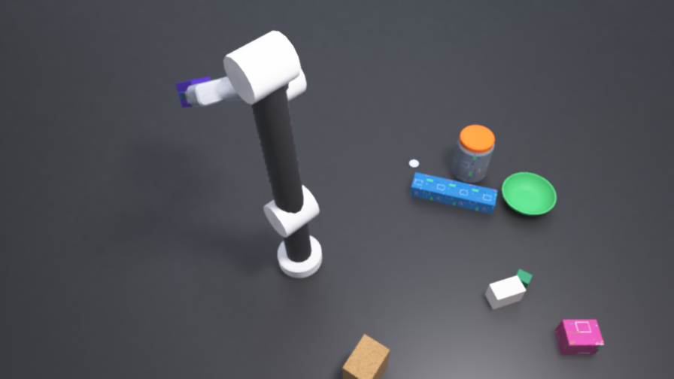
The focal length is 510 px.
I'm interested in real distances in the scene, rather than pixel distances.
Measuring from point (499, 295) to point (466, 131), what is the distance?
0.391m

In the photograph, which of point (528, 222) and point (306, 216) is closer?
point (306, 216)

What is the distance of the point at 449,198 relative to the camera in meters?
1.214

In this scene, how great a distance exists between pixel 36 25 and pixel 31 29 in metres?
0.022

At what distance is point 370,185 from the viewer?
4.180ft

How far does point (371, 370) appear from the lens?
0.902 m

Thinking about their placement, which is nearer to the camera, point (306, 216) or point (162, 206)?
point (306, 216)

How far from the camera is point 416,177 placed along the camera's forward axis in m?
1.239

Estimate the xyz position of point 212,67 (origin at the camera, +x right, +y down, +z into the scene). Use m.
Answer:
(-0.384, -0.377, 1.571)

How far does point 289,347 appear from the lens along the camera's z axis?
1.032 metres

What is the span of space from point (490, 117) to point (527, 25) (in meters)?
0.451

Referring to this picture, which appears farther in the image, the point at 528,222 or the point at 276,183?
the point at 528,222

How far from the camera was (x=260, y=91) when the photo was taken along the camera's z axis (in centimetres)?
69.7

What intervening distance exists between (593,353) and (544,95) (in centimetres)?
74.6

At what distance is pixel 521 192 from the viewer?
4.071 ft

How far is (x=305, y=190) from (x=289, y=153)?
0.517 ft

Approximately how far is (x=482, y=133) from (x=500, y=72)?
0.408 meters

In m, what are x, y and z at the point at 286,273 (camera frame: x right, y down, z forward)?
(-0.112, 0.185, 1.125)

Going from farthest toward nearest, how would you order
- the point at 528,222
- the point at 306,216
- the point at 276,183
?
the point at 528,222 → the point at 306,216 → the point at 276,183

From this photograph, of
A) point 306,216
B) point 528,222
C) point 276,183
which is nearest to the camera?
point 276,183

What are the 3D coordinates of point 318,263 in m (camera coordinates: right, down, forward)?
(-0.041, 0.163, 1.121)

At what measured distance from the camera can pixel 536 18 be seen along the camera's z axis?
1664mm

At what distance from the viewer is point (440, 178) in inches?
48.61
